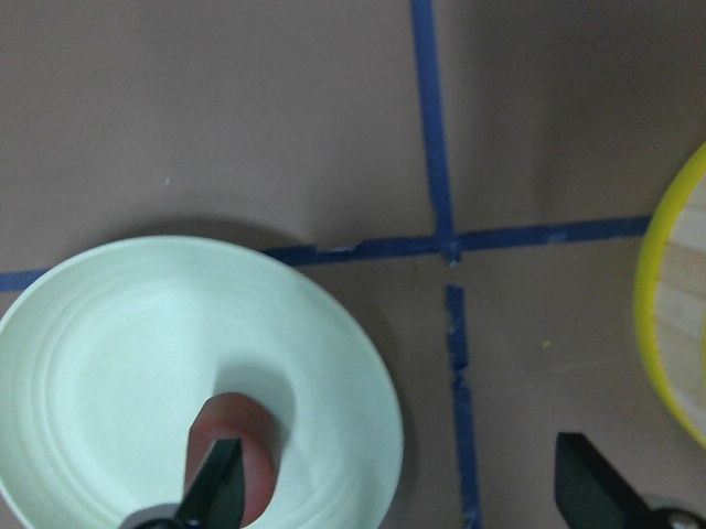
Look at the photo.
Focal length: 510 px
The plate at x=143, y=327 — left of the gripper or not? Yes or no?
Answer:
Yes
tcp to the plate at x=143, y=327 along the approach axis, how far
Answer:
Something like 0.092m.
